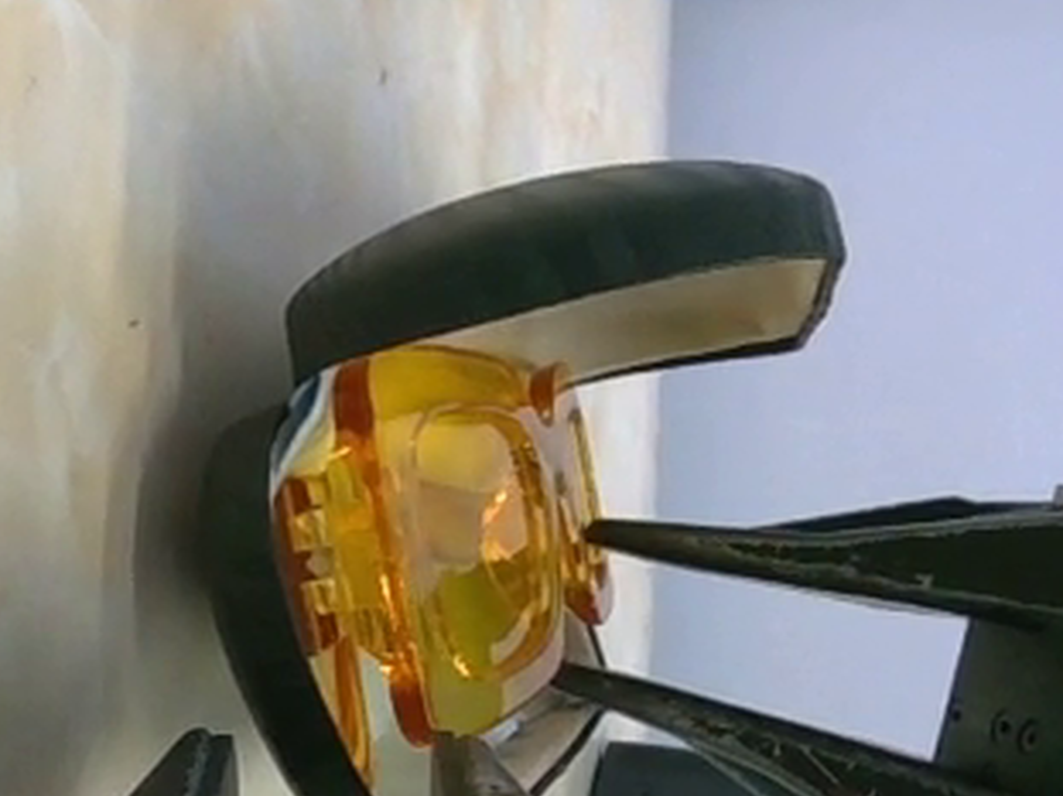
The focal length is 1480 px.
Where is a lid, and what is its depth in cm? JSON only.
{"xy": [562, 237], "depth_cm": 15.4}
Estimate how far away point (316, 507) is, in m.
0.16
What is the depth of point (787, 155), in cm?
73.1
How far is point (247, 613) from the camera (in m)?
0.15
